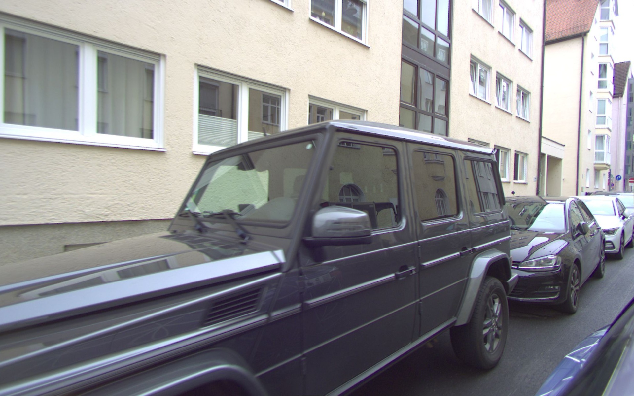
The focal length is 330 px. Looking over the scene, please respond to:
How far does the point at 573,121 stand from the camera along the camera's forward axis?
77.0 ft

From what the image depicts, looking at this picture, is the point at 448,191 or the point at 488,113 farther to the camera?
the point at 488,113

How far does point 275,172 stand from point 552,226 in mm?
4349

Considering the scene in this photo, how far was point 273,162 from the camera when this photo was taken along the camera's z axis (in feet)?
10.3

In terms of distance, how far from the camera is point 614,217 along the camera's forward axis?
25.3 feet

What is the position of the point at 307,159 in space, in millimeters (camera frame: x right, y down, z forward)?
(-49, -331, 3213)

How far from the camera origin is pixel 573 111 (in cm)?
2347

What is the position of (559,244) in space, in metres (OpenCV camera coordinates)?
(3.08, 0.61, 4.10)

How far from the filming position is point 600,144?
26.3 m

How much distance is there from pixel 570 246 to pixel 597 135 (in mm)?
29028

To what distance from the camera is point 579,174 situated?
23.3 meters

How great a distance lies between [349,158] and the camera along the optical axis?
1.52m

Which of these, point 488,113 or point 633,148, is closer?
point 488,113

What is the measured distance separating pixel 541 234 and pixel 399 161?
3425 millimetres

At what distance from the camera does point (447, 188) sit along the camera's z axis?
271cm

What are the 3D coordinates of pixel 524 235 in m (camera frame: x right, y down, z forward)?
(2.92, 0.55, 4.53)

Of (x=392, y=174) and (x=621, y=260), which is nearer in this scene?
(x=392, y=174)

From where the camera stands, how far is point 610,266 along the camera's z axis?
6.67 meters

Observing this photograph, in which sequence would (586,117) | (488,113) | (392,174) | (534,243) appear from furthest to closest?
(586,117) > (488,113) > (534,243) > (392,174)

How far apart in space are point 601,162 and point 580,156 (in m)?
4.74

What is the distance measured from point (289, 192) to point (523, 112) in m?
16.2

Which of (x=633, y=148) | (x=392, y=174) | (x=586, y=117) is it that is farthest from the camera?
(x=633, y=148)

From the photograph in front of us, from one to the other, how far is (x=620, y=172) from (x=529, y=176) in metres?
31.0
